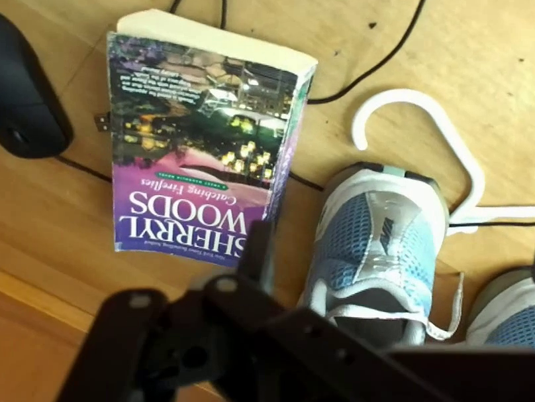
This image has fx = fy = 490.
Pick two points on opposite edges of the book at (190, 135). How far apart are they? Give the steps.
Real size ~ 15.6 cm
Edge pixels: (160, 252), (218, 28)
Size in pixels = sqrt((218 - 160)**2 + (252 - 28)**2) = 231 px
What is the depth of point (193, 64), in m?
0.260
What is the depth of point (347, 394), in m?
0.075
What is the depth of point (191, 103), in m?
0.272
